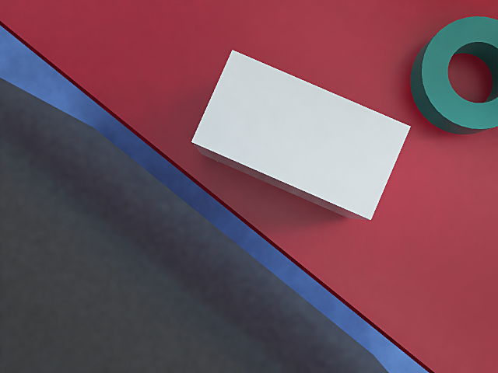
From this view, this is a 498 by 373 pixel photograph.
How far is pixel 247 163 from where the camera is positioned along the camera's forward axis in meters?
0.23

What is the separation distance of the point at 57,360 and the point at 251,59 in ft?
0.50

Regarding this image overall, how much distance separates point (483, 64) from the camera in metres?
0.28

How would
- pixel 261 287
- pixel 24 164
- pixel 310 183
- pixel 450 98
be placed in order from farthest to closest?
pixel 261 287
pixel 24 164
pixel 450 98
pixel 310 183

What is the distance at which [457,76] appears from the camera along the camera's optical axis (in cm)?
28.4

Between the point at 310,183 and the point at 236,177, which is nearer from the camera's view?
the point at 310,183

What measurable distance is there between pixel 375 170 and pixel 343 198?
1.9 cm

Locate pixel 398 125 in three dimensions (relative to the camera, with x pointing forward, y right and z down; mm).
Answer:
(232, 68, -28)

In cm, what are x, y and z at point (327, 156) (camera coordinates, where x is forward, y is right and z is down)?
(23.2, 3.5, -1.4)

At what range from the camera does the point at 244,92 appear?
0.23 m

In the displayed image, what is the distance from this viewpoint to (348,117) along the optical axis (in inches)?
9.15

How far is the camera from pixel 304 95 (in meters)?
0.23

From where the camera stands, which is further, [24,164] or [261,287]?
[261,287]

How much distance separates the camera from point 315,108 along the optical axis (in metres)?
0.23

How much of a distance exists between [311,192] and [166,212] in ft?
1.34

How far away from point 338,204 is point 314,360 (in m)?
0.25

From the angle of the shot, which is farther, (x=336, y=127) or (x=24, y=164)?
(x=24, y=164)

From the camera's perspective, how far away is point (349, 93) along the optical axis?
283 millimetres

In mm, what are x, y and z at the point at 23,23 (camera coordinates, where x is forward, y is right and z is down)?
(286, -125, -91)

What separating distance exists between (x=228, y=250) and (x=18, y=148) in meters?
0.44

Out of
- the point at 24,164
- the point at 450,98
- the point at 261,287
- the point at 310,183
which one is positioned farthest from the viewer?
the point at 261,287

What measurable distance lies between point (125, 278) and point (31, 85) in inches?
33.92

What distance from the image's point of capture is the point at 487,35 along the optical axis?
265mm
